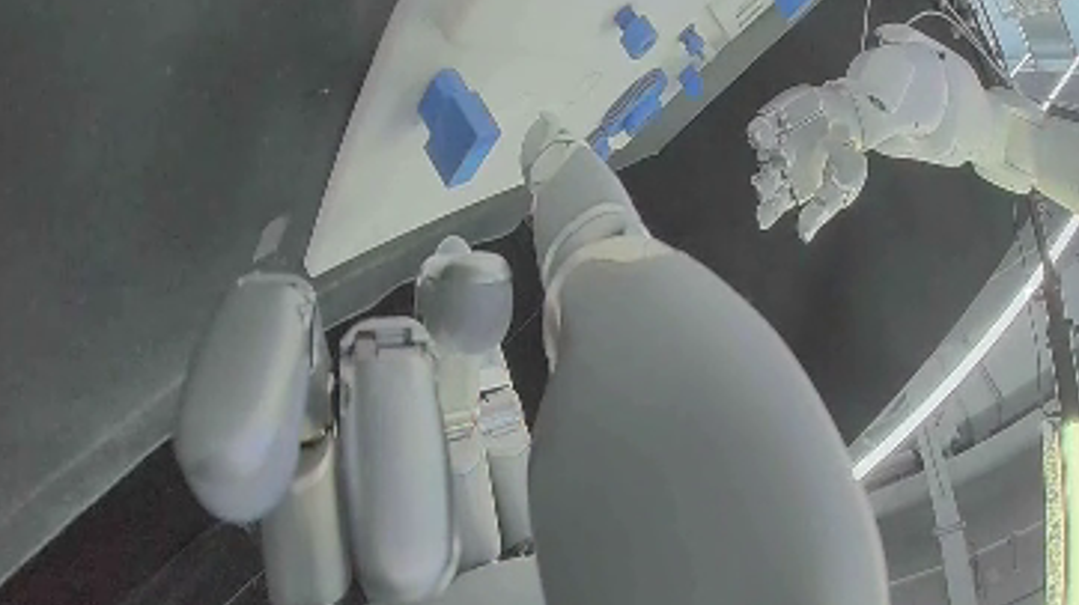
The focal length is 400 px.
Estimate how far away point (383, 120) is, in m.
0.11
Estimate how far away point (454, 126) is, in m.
0.11
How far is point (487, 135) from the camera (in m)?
0.11
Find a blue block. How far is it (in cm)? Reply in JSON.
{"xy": [457, 120], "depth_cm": 10.6}
